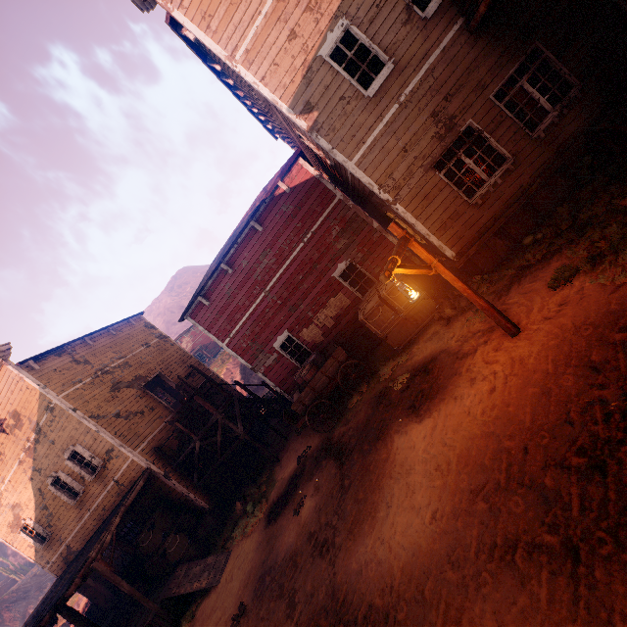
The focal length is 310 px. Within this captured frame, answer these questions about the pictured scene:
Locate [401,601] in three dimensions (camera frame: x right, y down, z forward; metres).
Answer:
(1.26, 4.14, 4.52)

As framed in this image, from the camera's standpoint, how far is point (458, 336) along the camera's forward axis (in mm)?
8203

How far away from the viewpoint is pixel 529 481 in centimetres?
416

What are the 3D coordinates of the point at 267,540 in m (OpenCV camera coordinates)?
(-1.36, 6.75, 9.33)

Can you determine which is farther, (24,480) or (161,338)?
(161,338)

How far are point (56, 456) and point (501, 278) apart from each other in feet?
62.5

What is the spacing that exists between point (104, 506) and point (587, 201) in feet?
69.7

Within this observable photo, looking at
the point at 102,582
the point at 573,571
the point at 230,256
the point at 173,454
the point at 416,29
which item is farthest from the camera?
the point at 102,582

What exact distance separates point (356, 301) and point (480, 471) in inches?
324

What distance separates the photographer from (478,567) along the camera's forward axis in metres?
3.96

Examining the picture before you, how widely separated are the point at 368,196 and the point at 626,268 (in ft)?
24.5

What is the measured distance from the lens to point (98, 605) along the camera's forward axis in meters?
16.6

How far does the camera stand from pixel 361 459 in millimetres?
8016

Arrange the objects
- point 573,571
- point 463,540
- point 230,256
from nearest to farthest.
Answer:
1. point 573,571
2. point 463,540
3. point 230,256

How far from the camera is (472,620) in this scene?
3629 millimetres

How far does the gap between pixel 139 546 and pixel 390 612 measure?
11.7 m

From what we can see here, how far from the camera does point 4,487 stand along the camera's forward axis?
15117mm

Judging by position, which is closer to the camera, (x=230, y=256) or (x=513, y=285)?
(x=513, y=285)

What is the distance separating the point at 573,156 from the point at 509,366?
612 cm

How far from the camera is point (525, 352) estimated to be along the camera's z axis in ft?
19.1

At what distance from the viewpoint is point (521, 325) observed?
20.9 feet

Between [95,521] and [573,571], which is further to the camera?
[95,521]

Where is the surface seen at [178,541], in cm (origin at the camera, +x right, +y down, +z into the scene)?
(-521, 881, 1212)
